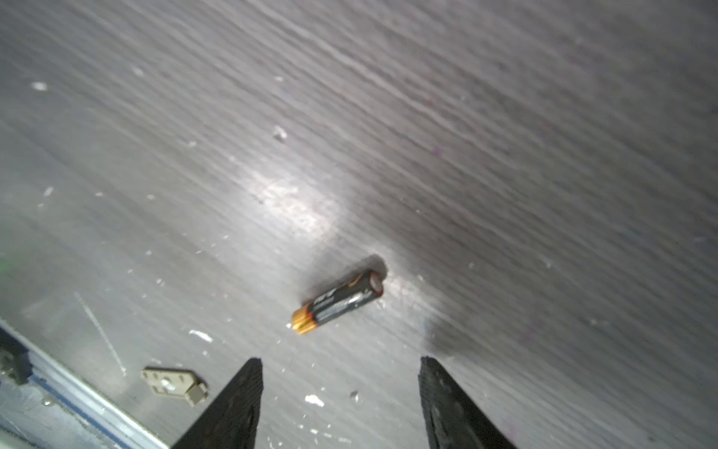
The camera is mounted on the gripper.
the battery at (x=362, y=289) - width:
0.4 inches.
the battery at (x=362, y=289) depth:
3.6 inches.
